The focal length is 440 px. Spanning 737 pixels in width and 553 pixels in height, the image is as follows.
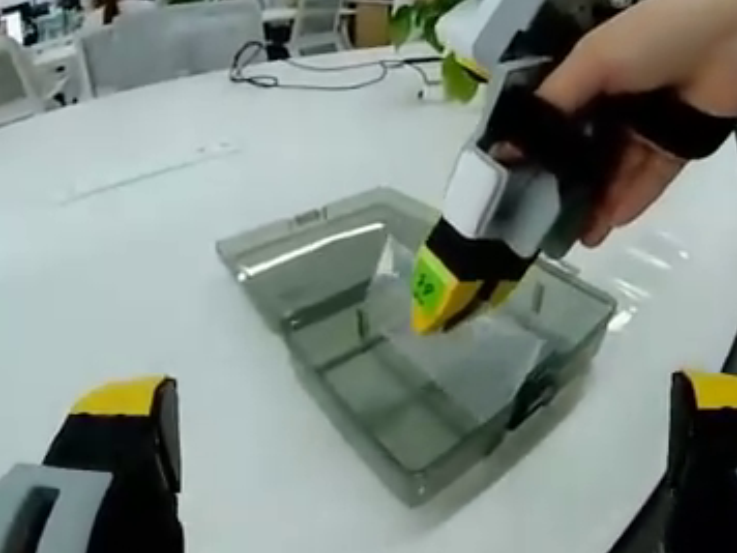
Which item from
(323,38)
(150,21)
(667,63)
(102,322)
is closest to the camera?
(667,63)

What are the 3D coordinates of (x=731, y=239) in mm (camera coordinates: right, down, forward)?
(373, -18, 337)

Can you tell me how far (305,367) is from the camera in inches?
8.44

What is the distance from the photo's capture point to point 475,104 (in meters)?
0.70

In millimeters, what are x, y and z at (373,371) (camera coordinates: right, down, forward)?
(2, 58, 260)

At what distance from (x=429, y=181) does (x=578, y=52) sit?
0.33 m

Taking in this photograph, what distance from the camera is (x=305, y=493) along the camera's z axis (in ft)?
0.65

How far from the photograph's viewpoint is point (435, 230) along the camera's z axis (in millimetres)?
180

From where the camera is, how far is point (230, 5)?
1015 millimetres

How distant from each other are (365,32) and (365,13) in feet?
0.68

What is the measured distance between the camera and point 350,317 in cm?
26.3

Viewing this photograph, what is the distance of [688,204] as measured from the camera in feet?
1.31

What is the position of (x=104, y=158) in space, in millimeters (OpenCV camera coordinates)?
(-396, -151, 544)

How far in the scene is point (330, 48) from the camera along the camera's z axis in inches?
112.11

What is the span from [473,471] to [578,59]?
194mm

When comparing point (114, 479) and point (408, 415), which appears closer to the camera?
point (114, 479)

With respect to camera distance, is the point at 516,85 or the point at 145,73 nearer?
the point at 516,85

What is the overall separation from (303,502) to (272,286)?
0.14m

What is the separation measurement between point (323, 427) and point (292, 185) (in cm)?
29.9

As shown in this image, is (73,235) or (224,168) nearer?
(73,235)

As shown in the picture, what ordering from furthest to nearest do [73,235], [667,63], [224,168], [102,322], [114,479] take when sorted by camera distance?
[224,168]
[73,235]
[102,322]
[667,63]
[114,479]

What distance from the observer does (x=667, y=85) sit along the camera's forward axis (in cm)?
11.7
